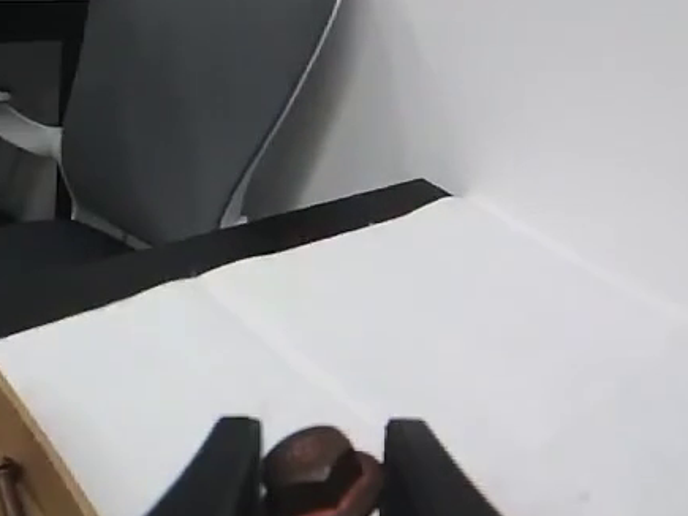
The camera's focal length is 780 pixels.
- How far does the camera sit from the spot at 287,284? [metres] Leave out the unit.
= 0.684
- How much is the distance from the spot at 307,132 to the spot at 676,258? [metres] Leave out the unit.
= 0.517
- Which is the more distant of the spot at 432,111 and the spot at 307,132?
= spot at 307,132
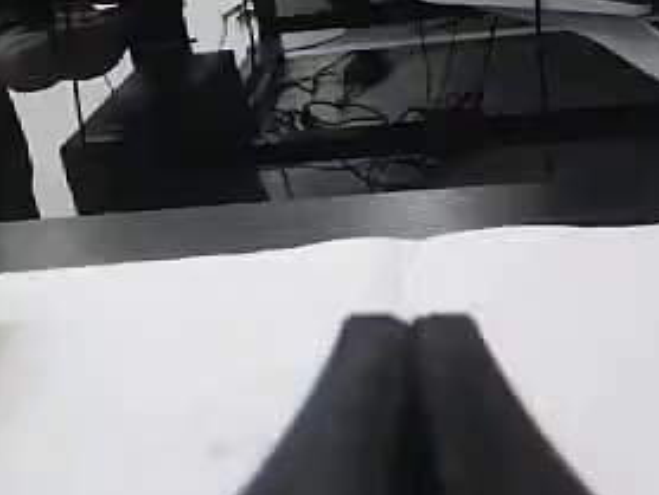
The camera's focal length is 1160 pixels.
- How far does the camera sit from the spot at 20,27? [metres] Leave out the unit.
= 1.782
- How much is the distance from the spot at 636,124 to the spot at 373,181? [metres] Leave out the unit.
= 0.524
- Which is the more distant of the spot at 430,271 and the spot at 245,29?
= spot at 245,29
